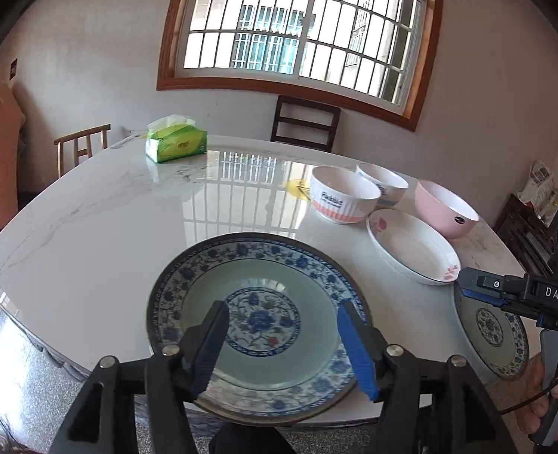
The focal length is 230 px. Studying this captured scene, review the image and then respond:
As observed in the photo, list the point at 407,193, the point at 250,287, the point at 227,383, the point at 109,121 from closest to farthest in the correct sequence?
the point at 227,383, the point at 250,287, the point at 407,193, the point at 109,121

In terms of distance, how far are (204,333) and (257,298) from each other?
0.111m

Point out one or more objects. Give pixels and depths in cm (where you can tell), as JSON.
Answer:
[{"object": "green tissue pack", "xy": [176, 144], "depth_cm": 44.6}, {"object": "round marble table", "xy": [99, 217], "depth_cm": 26.0}, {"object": "large blue-and-white patterned plate", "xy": [256, 322], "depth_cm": 17.4}, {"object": "dark cabinet", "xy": [526, 228]}]

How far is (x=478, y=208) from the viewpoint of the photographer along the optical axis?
4.791 ft

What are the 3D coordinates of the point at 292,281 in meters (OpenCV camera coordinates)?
(0.013, 0.051, 0.211)

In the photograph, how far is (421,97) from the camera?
1.021 meters

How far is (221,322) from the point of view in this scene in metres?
0.097

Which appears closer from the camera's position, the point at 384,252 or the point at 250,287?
the point at 250,287

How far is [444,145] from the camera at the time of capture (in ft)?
3.908

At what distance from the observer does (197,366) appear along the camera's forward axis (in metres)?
0.066

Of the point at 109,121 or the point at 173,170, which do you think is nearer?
the point at 173,170

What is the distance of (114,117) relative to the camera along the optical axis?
40.88 inches

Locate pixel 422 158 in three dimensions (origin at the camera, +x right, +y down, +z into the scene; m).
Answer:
(0.946, -0.471, 1.258)

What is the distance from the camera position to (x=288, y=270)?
21.9cm

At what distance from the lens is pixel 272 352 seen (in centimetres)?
15.3

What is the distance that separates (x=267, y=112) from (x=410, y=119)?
33.50 inches

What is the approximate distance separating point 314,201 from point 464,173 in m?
1.694

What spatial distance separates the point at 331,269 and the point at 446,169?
1.634 m
